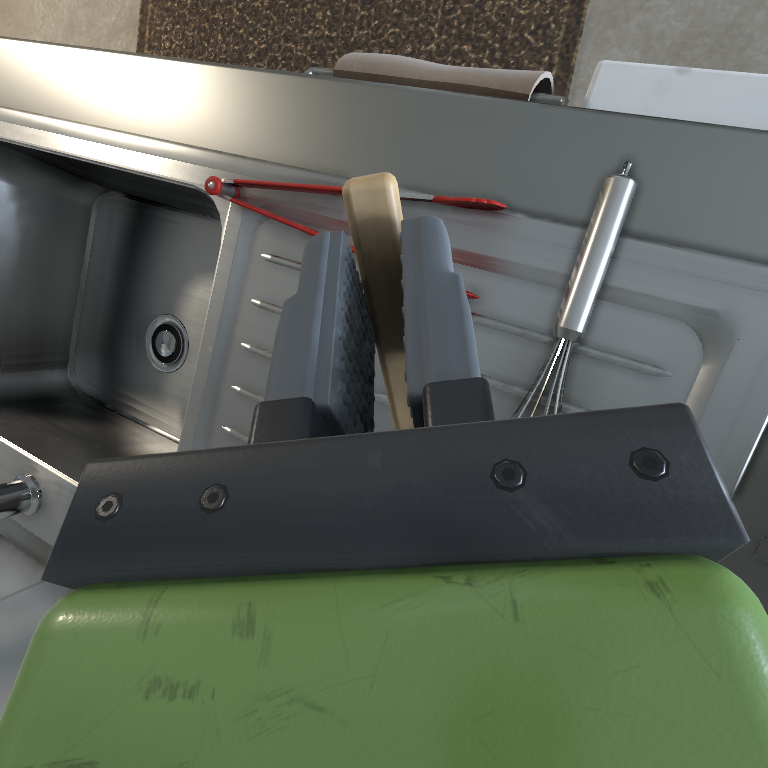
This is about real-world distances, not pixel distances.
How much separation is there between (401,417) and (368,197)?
70 millimetres

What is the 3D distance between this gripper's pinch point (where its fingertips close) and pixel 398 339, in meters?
0.018

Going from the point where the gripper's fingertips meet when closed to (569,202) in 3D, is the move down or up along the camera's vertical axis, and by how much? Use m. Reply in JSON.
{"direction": "up", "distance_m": 0.106}

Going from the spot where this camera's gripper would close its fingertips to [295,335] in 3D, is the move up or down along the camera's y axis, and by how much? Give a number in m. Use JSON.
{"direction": "down", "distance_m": 0.019}

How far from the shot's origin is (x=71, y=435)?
26.20 inches

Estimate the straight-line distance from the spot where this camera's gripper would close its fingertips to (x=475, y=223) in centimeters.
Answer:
26.2

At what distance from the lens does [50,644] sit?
6.1cm

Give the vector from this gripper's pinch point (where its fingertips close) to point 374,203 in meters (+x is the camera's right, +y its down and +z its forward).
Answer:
(-0.003, -0.016, -0.014)

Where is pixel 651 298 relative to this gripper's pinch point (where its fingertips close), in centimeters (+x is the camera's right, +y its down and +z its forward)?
(18.5, -3.1, 19.3)

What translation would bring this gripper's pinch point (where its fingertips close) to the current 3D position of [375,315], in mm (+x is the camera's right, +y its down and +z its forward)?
(-3, 9, 4)

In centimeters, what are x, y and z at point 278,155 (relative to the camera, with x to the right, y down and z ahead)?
(-9.9, -21.3, 43.1)

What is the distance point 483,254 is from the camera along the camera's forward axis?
1.185 feet

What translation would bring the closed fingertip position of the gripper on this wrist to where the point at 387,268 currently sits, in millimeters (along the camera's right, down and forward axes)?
(0, -2, -4)

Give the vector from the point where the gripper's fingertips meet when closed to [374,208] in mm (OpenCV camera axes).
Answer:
(-3, -15, -13)

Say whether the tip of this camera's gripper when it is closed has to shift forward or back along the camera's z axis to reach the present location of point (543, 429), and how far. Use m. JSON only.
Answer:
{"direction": "back", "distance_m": 0.063}

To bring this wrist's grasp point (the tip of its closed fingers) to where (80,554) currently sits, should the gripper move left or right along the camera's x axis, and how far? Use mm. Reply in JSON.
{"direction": "left", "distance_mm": 46}

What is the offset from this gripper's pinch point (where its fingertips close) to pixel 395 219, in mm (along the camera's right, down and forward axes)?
(2, -13, -11)

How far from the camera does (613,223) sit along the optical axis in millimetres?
308
